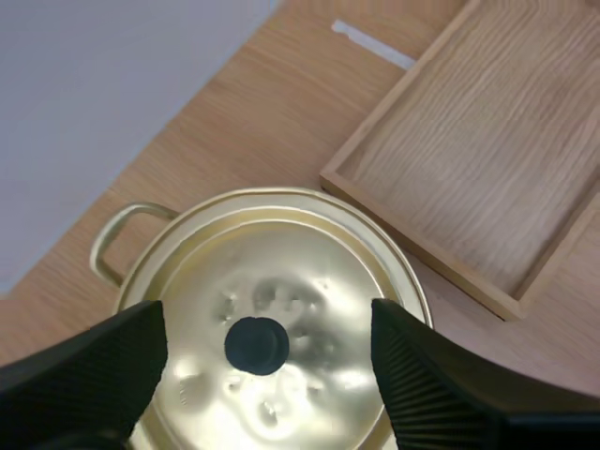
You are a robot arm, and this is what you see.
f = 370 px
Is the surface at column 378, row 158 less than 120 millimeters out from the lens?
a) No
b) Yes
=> a)
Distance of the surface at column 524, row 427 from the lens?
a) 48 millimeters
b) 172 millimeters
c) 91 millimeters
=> a)
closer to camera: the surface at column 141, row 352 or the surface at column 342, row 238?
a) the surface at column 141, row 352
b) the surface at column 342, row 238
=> a)
